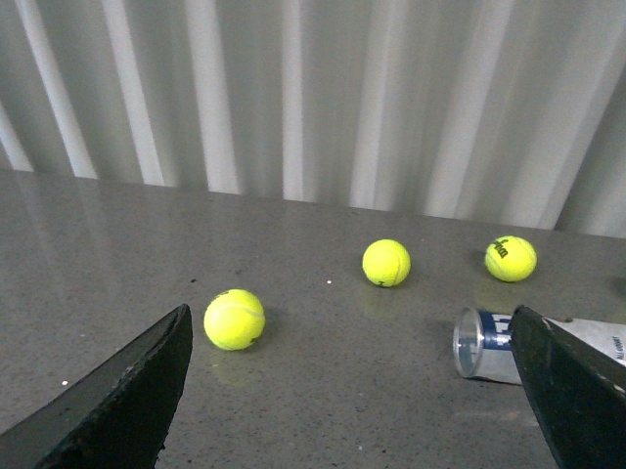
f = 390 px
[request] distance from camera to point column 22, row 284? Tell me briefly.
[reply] 53.3 cm or so.
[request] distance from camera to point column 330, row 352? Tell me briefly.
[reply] 45.0 cm or so.
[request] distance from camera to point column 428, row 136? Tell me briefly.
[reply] 68.6 cm or so.
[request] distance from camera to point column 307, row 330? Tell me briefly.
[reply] 47.8 cm or so.
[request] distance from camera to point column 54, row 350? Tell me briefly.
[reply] 43.8 cm or so.
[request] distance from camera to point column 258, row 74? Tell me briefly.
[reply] 67.0 cm or so.
